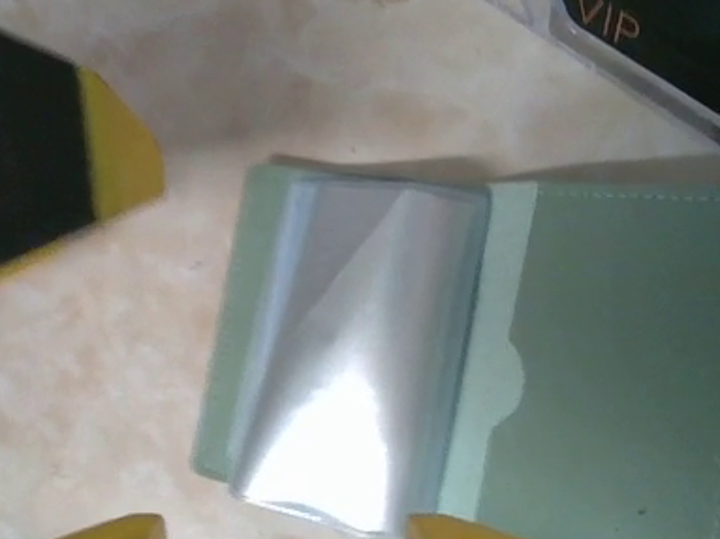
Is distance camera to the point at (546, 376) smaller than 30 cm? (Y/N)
Y.
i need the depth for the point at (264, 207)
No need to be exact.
25 cm.
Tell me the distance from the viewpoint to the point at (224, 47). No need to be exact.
27 cm.
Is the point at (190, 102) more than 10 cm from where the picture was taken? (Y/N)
Y.
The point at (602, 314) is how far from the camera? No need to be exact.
18 cm.
